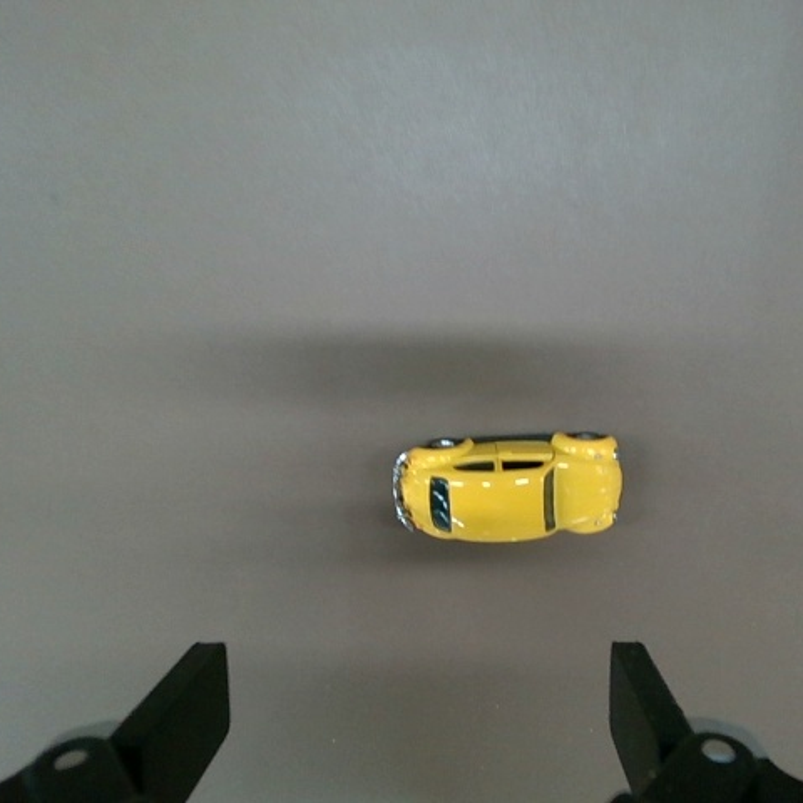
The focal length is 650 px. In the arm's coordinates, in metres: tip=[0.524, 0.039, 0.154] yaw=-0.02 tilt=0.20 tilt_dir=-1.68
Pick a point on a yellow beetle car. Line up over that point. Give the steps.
Yellow beetle car: pixel (502, 485)
Where the gripper would land: (444, 453)
Offset right in the image: about 0.026 m
Offset up in the image: about -0.009 m
Image right, in the arm's axes = (cos(yaw), sin(yaw)) = (cos(-0.02), sin(-0.02)) = (1.000, -0.020)
Image up, in the arm's axes = (-sin(yaw), cos(yaw)) = (0.020, 1.000)
Move = offset right * image right + offset up * image up = 0.026 * (1.000, -0.020) + (-0.009) * (0.020, 1.000) = (0.026, -0.010) m
Target = tip + move = (0.524, 0.039) + (0.026, -0.010) = (0.550, 0.029) m
Distance to move = sqrt(0.026^2 + (-0.010)^2) = 0.028 m
Lined up before moving (within 0.02 m)? 0.028 >= 0.02, so no
